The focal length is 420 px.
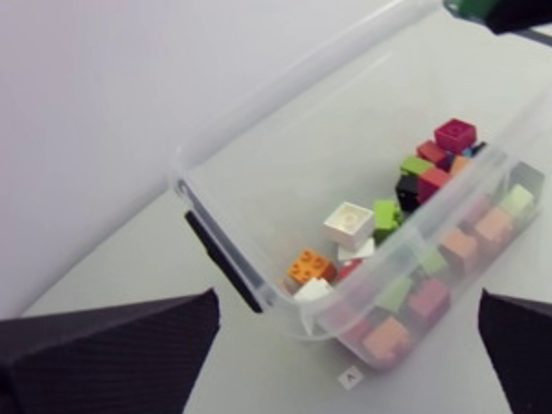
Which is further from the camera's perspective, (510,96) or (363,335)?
(510,96)

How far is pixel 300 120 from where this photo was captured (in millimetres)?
333

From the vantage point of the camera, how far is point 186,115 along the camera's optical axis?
21.88 inches

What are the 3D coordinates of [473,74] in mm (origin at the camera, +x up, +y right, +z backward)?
(125, 182, -344)

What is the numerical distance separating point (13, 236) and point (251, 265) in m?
0.46

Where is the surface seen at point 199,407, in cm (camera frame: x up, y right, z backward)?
(-18.5, -7.7, -35.3)

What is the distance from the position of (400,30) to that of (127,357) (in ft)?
1.16

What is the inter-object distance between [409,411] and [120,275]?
38.6 cm

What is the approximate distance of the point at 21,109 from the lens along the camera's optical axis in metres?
0.43

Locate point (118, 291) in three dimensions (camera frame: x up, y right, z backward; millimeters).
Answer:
(-105, -200, -492)

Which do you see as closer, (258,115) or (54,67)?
(258,115)

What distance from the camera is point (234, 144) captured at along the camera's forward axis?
0.31m

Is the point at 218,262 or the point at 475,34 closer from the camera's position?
the point at 218,262

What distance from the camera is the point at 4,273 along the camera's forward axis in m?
0.52

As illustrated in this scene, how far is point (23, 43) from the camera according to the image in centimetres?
39.6

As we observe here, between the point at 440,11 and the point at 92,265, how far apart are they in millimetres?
529

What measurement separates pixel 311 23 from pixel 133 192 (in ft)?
1.17

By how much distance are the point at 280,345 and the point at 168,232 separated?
233 millimetres

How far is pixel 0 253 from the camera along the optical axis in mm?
500

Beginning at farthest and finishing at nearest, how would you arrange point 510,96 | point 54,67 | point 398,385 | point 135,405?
point 54,67 → point 510,96 → point 398,385 → point 135,405

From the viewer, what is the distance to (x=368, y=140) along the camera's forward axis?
377 millimetres

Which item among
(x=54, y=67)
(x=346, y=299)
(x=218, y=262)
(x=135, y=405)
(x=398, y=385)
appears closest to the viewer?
(x=135, y=405)

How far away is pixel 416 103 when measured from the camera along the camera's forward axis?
0.39m
